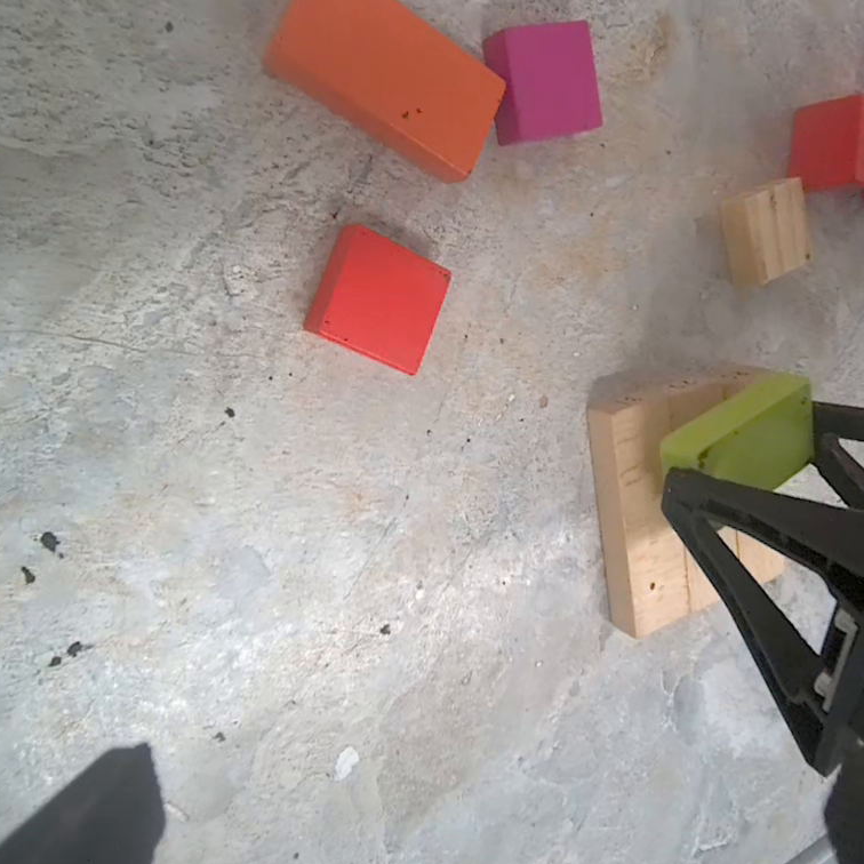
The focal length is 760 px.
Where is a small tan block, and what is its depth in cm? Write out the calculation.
Location: (765, 229)
Edges: (757, 189), (775, 279)
Apparent size = √((775 − 757)² + (279 − 189)²) = 92 px
Real size ≈ 3.2 cm
Distance = focal length × real size ÷ apparent size = 760 × 3.2 ÷ 92 = 26.4 cm
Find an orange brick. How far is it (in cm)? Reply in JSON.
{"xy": [382, 63], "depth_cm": 20.0}
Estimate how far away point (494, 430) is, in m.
0.243
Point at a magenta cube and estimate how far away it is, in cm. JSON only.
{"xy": [542, 80], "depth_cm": 22.4}
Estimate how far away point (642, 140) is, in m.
0.262
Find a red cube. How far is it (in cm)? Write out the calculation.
Location: (376, 294)
Edges: (324, 274), (436, 322)
Apparent size = √((436 − 324)² + (322 − 274)²) = 122 px
Real size ≈ 3.3 cm
Distance = focal length × real size ÷ apparent size = 760 × 3.3 ÷ 122 = 20.6 cm
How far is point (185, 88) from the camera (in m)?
0.192
